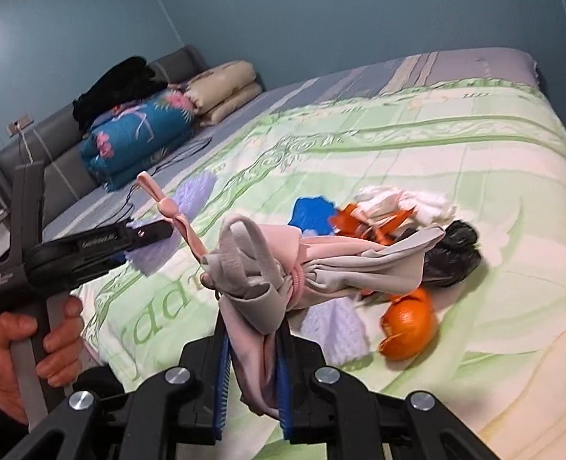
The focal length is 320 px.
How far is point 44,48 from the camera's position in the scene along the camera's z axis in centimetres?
141.9

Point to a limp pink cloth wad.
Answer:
(278, 266)

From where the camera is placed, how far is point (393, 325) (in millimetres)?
225

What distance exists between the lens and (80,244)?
209 mm

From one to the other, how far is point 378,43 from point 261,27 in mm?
818

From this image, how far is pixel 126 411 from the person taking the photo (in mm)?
63

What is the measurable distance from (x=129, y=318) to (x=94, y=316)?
13.2 cm

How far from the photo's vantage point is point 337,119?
80.6 cm

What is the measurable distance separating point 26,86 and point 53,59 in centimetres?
27.7

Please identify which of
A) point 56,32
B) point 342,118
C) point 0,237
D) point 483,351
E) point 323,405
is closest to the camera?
point 323,405

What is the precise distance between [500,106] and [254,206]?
0.54 m

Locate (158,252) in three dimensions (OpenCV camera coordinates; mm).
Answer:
(-120, 22, 289)

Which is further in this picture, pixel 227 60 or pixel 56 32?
pixel 227 60

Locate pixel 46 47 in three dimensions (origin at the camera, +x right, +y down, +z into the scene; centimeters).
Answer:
(-157.8, -128.1, 143.3)

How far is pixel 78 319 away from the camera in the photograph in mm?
230

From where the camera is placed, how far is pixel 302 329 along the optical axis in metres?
0.30

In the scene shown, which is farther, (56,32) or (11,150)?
(56,32)

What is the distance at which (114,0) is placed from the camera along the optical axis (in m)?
1.73
